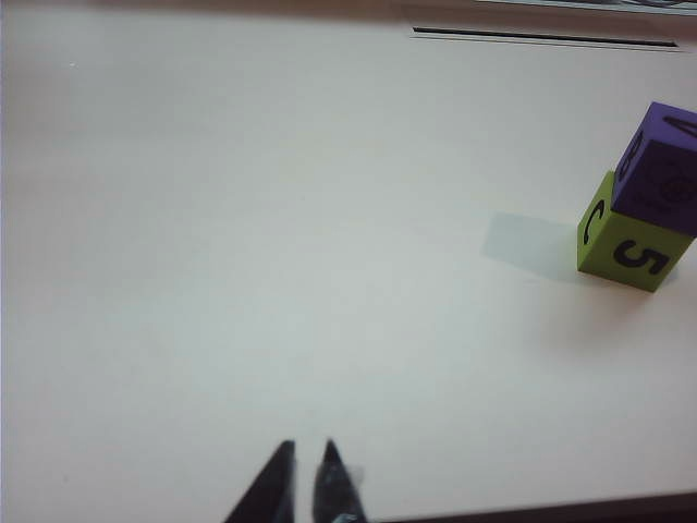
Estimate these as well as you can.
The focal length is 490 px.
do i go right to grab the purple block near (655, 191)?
yes
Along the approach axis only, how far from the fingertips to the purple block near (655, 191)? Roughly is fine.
20 centimetres
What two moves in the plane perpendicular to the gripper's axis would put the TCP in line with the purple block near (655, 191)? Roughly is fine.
18 centimetres to the right; 2 centimetres down
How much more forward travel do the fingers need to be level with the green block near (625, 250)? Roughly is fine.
21 centimetres
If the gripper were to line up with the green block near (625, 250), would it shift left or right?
right
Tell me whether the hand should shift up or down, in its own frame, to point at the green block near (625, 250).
down
